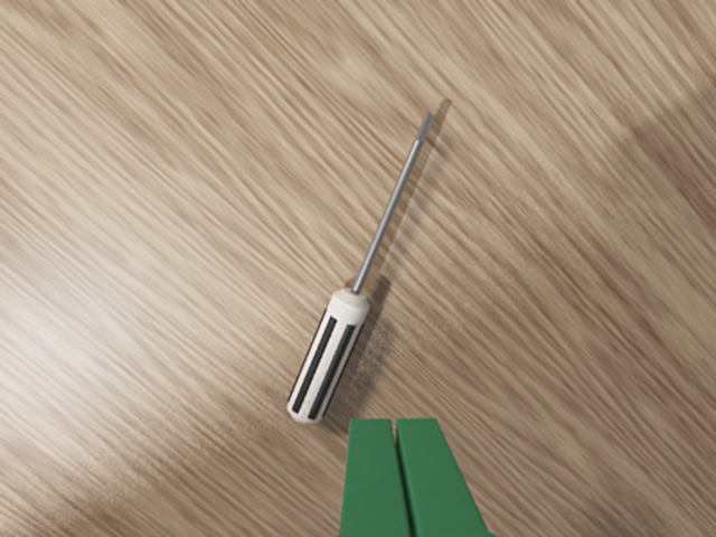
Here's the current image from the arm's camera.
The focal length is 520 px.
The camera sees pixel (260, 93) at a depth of 18.6 cm.
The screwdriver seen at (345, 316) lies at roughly 19.3 cm from the camera.
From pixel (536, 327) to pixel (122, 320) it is 16.7 cm.
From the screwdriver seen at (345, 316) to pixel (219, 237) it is 5.7 cm.
